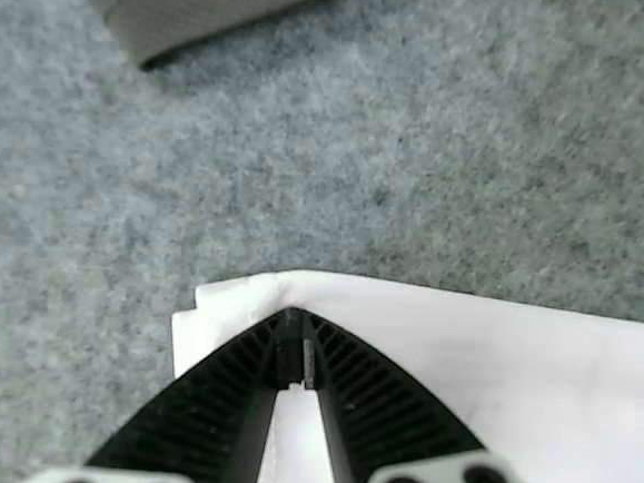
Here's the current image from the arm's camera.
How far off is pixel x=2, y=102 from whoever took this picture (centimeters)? 11.1
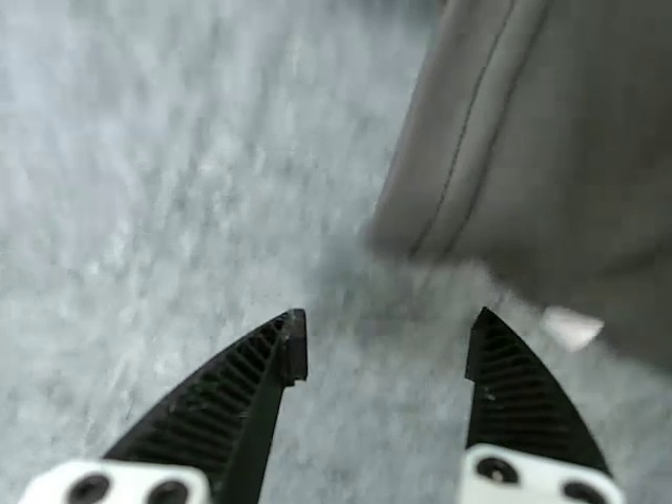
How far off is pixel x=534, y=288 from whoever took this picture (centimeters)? 13.1
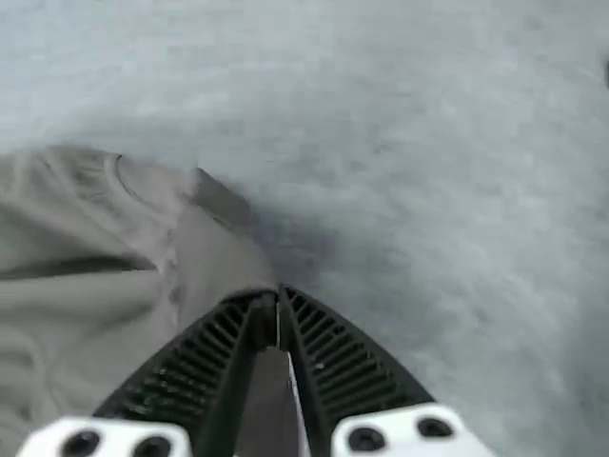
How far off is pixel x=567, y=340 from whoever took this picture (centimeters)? 26.9
